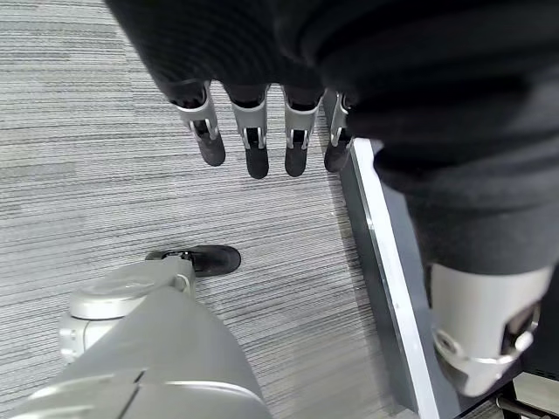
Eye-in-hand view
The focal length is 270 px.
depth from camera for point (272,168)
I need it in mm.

628 millimeters

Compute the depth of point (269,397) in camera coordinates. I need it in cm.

55.7 centimeters

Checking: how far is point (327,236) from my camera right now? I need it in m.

0.650 meters

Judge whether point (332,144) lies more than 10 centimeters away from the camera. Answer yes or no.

yes

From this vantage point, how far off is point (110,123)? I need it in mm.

539 millimeters

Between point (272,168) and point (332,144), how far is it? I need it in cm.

46.1 centimeters

